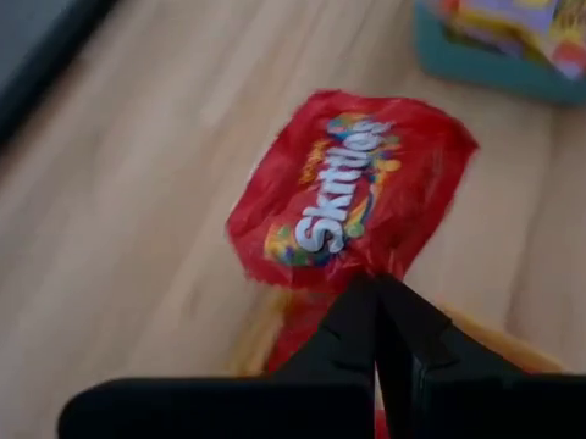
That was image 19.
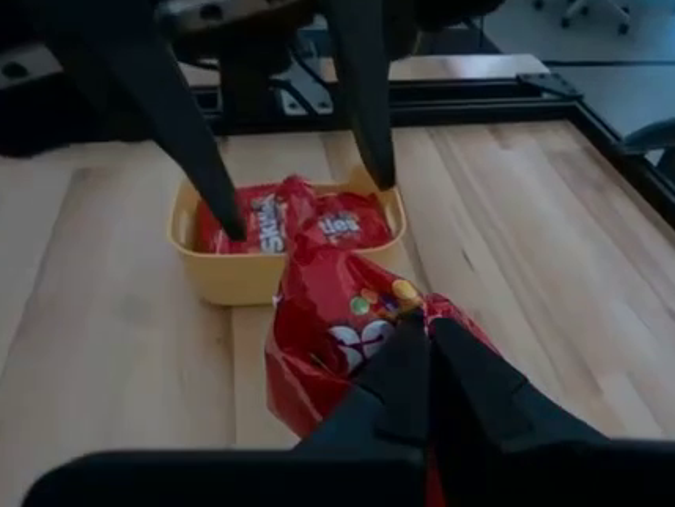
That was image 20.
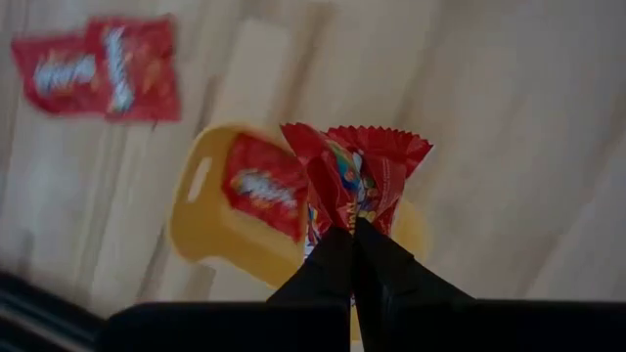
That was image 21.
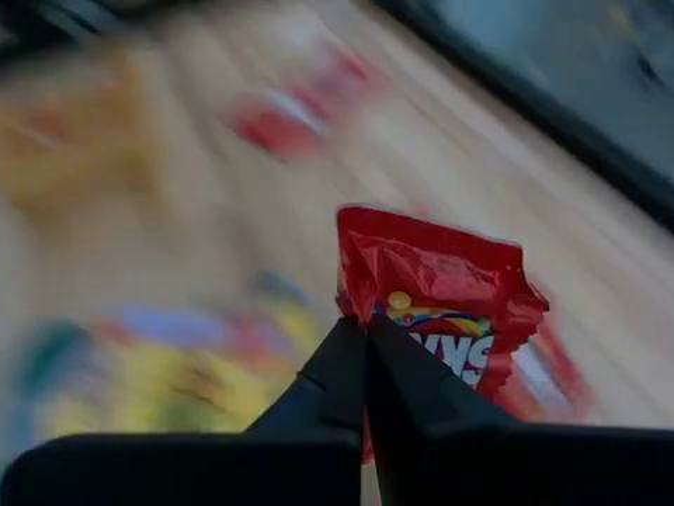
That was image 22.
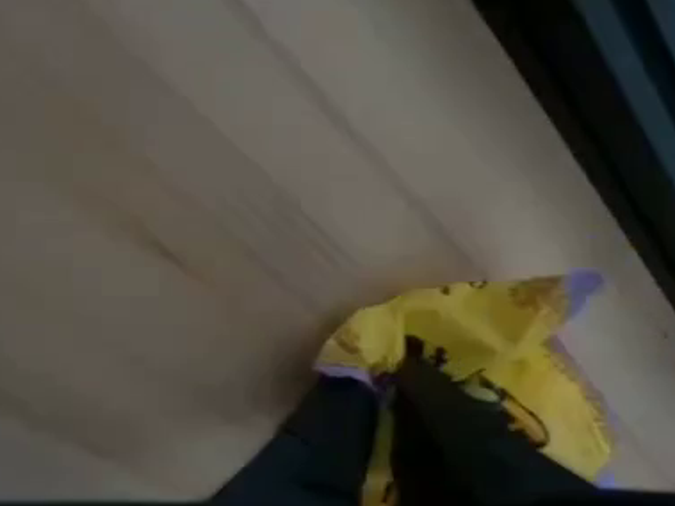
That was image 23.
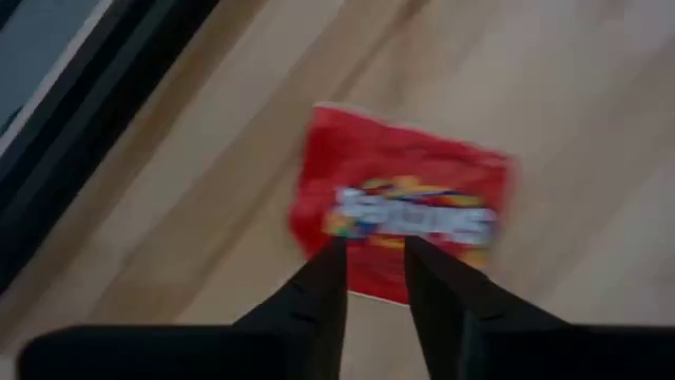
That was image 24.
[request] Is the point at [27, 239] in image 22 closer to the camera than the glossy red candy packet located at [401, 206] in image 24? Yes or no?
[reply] No.
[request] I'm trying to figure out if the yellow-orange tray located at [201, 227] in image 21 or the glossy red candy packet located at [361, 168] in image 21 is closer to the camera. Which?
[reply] glossy red candy packet
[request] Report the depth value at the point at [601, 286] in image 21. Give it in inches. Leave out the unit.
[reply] 8.7
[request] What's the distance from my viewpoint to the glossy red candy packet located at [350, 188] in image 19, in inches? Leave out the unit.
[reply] 4.6
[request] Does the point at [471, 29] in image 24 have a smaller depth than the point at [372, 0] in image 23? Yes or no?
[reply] No.
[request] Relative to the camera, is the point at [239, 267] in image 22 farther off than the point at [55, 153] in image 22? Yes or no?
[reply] No.
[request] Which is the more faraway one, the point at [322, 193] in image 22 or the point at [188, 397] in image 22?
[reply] point at [322, 193] in image 22
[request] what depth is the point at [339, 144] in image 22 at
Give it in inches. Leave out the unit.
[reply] 14.8
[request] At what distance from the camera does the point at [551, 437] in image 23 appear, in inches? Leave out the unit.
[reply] 4.3
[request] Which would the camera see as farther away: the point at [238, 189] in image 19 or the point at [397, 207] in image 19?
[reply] point at [238, 189] in image 19
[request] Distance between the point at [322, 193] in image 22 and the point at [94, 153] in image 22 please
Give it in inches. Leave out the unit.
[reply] 8.0
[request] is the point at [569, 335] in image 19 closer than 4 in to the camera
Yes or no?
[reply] No.
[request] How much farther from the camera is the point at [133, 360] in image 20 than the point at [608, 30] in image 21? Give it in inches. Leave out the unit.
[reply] 5.2
